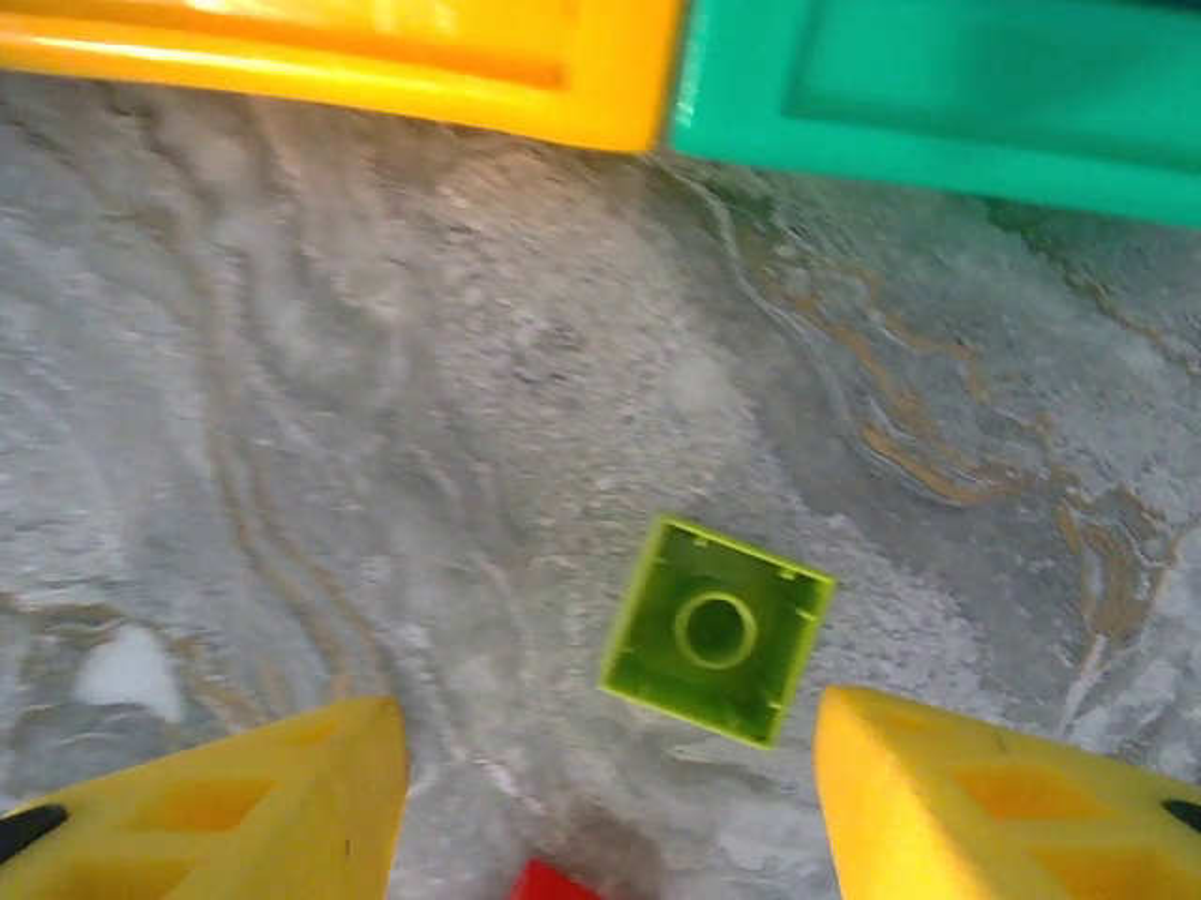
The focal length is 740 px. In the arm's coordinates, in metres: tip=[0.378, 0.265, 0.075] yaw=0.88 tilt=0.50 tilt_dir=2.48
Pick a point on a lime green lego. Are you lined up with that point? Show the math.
Lime green lego: at (717, 632)
Going straight down, the gripper lands at: (612, 672)
Gap right in the image ~ 0.020 m
Gap up in the image ~ 0.005 m
Image right, in the arm's axes = (cos(yaw), sin(yaw)) = (cos(0.88), sin(0.88)) = (0.637, 0.771)
Image up, in the arm's axes = (-sin(yaw), cos(yaw)) = (-0.771, 0.637)
Move = gap right * image right + gap up * image up = 0.020 * (0.637, 0.771) + 0.005 * (-0.771, 0.637) = (0.009, 0.019) m
New position = tip + move = (0.378, 0.265) + (0.009, 0.019) = (0.387, 0.284) m
Length of the move = sqrt(0.009**2 + 0.019**2) = 0.021 m
Lined up (within 0.02 m)? 0.021 >= 0.02, so no
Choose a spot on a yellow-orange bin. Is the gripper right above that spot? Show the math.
Yellow-orange bin: at (378, 57)
Going straight down, the gripper lands at: (612, 672)
Gap right in the image ~ -0.033 m
Gap up in the image ~ 0.097 m
Image right, in the arm's axes = (cos(yaw), sin(yaw)) = (cos(0.88), sin(0.88)) = (0.637, 0.771)
Image up, in the arm's axes = (-sin(yaw), cos(yaw)) = (-0.771, 0.637)
Move = gap right * image right + gap up * image up = -0.033 * (0.637, 0.771) + 0.097 * (-0.771, 0.637) = (-0.096, 0.036) m
New position = tip + move = (0.378, 0.265) + (-0.096, 0.036) = (0.282, 0.301) m
Length of the move = sqrt((-0.096)**2 + 0.036**2) = 0.103 m
Lined up (within 0.02 m)? 0.103 >= 0.02, so no
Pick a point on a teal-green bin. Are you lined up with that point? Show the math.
Teal-green bin: at (939, 85)
Going straight down, the gripper lands at: (612, 672)
Gap right in the image ~ 0.050 m
Gap up in the image ~ 0.088 m
Image right, in the arm's axes = (cos(yaw), sin(yaw)) = (cos(0.88), sin(0.88)) = (0.637, 0.771)
Image up, in the arm's axes = (-sin(yaw), cos(yaw)) = (-0.771, 0.637)
Move = gap right * image right + gap up * image up = 0.050 * (0.637, 0.771) + 0.088 * (-0.771, 0.637) = (-0.036, 0.095) m
New position = tip + move = (0.378, 0.265) + (-0.036, 0.095) = (0.342, 0.360) m
Length of the move = sqrt((-0.036)**2 + 0.095**2) = 0.102 m
Lined up (within 0.02 m)? 0.102 >= 0.02, so no
